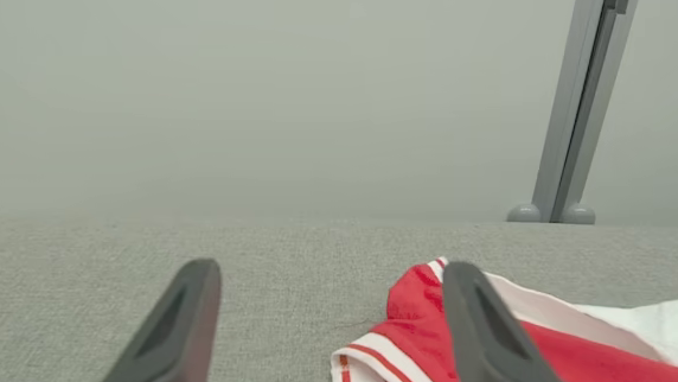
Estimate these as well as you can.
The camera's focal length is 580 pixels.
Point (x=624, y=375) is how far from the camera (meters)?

0.22 meters or so.

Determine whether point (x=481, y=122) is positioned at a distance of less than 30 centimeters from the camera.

no

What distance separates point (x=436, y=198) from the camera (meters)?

Point (x=436, y=198) sits about 0.71 meters away.

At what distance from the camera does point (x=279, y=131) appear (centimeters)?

Close to 68 centimeters.

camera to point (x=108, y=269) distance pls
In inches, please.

Somewhere near 13 inches.

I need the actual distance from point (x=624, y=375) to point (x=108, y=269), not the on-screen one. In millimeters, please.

277 millimeters or so.

